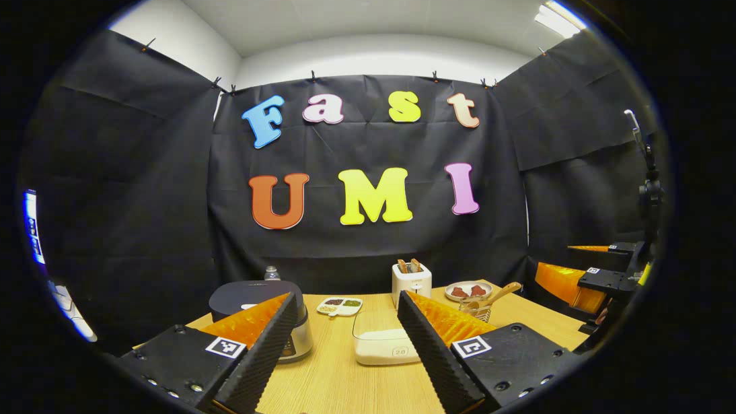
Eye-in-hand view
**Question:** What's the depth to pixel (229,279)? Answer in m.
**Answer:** around 0.888m

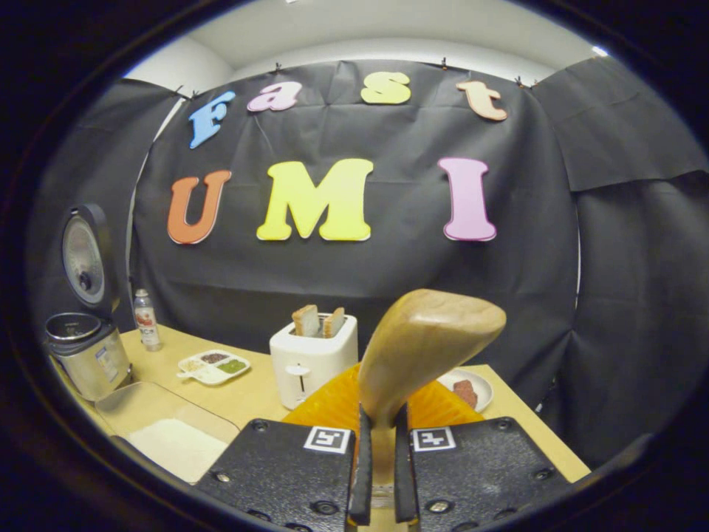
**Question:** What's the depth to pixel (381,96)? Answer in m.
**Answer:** around 0.733m

